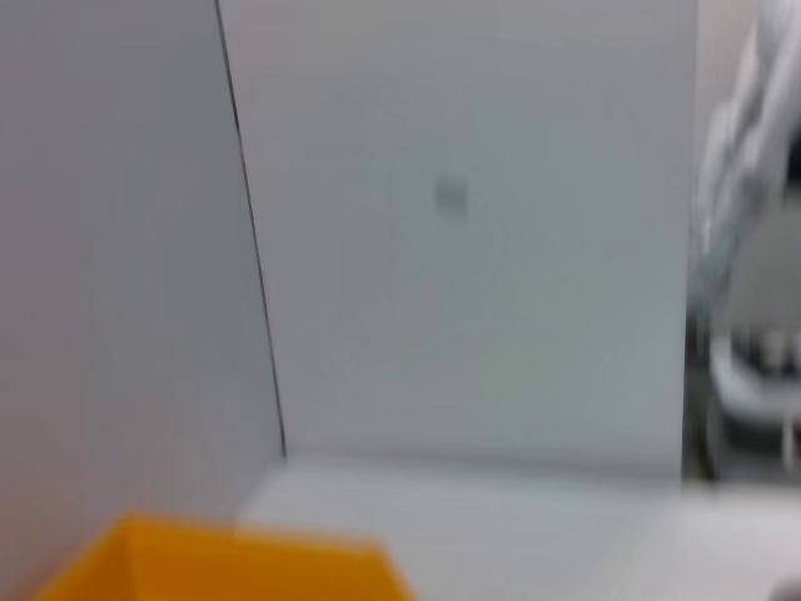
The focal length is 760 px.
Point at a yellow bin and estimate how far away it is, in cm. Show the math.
Pixel: (148, 560)
Endpoints: (80, 559), (386, 559)
Apparent span = 386 - 80 = 306 px
True span ≈ 19.4 cm
Distance from the camera = focal length * true span / apparent span = 760 * 19.4 / 306 = 48.2 cm
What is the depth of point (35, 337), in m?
0.47
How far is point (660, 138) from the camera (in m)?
0.63
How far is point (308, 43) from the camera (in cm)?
67.0
